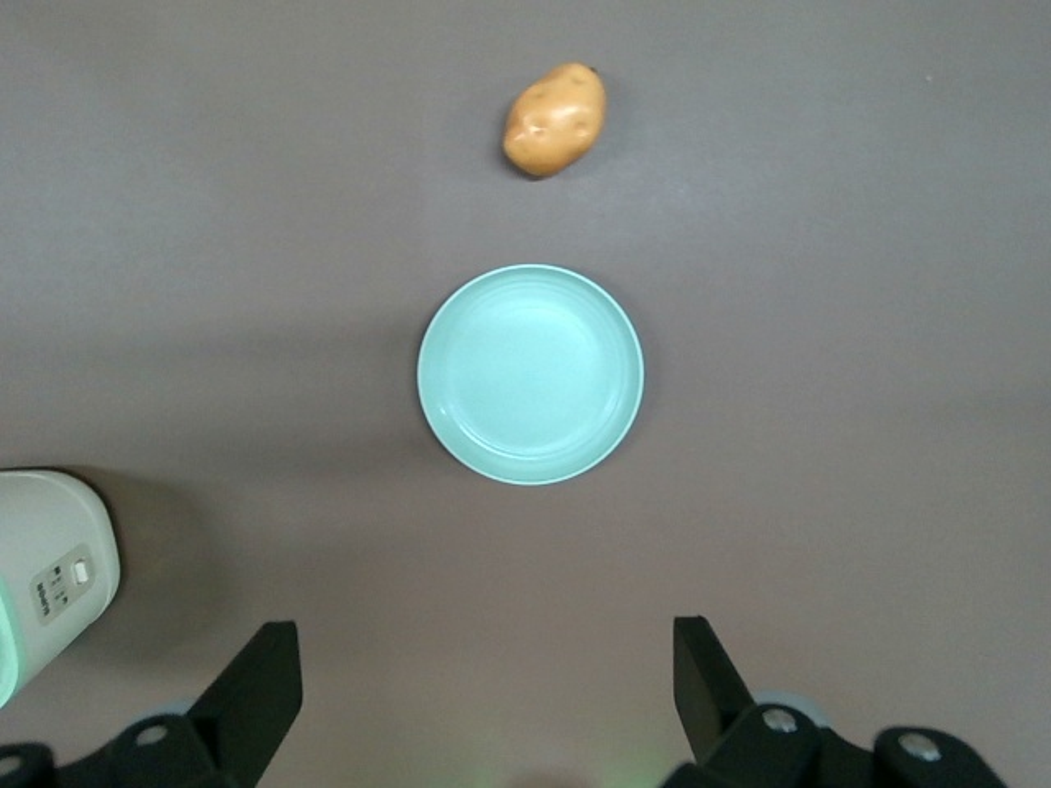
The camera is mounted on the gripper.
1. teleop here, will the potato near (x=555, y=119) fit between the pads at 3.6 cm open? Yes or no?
no
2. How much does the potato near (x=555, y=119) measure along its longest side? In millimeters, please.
94 mm
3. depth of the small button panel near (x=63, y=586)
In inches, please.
20.3 in
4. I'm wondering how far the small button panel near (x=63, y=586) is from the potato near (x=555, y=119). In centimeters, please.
54.9 cm
